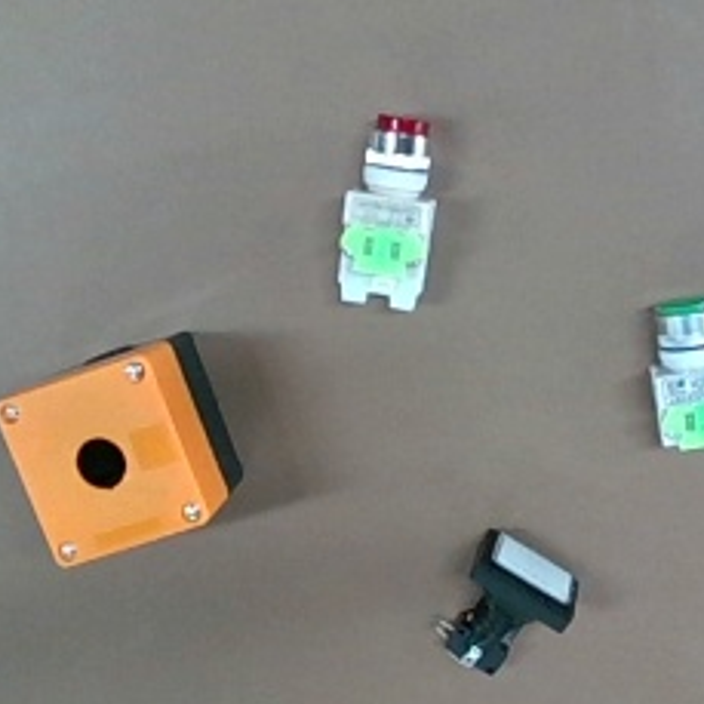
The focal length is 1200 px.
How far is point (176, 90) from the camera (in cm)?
52.7
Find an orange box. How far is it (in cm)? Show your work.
Location: (124, 453)
Edges: (26, 490), (218, 415)
Size in pixels = sqrt((218 - 26)^2 + (490 - 415)^2) = 206 px
Physical size: about 8.6 cm
Depth = focal length * physical size / size in pixels = 1200 * 8.6 / 206 = 50.1 cm
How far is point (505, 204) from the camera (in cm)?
53.1
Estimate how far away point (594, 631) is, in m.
0.567
